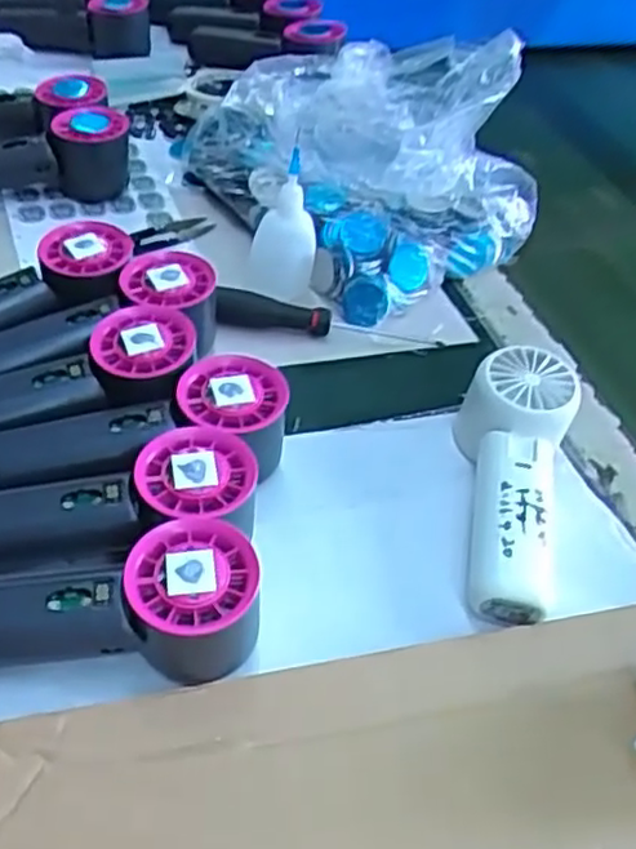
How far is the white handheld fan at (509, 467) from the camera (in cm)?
43.7
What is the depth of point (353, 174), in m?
0.577
